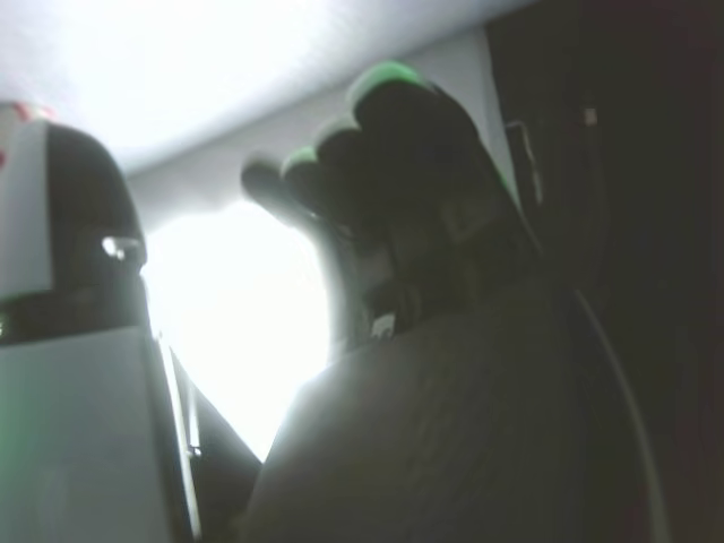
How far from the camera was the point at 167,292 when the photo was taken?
689 millimetres

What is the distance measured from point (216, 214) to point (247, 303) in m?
0.157

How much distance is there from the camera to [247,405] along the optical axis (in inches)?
28.95

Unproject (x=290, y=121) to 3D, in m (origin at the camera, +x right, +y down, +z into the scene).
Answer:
(-0.143, -0.246, 0.547)

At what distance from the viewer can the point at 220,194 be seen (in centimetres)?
58.1

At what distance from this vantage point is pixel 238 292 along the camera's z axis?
25.27 inches

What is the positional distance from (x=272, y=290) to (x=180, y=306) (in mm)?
204

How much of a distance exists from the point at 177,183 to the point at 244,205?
0.423 ft

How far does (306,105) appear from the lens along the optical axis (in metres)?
0.543

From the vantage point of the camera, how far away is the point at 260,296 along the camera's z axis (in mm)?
636

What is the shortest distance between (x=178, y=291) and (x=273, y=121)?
354 mm

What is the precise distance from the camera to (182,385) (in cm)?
77.1

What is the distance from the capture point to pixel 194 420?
76.8 centimetres

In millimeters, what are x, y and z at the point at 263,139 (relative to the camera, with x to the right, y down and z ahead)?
(-185, -222, 554)

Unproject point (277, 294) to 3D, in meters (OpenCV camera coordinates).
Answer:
(-0.185, 0.010, 0.629)

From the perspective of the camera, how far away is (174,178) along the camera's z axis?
1.972 ft
